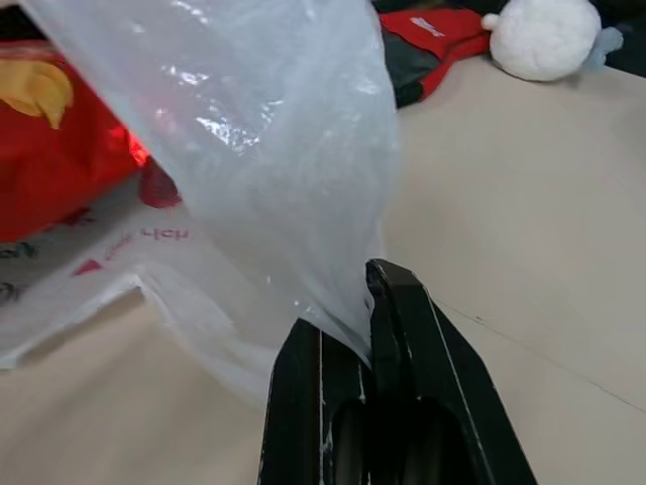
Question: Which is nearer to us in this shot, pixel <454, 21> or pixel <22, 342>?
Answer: pixel <22, 342>

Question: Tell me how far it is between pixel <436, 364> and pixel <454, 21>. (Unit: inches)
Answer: 15.5

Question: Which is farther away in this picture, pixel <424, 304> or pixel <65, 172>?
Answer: pixel <65, 172>

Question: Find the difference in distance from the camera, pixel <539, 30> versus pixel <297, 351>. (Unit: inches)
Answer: 11.0

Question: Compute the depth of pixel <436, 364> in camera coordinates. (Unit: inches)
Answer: 2.4

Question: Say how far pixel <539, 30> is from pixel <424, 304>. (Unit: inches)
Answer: 14.9

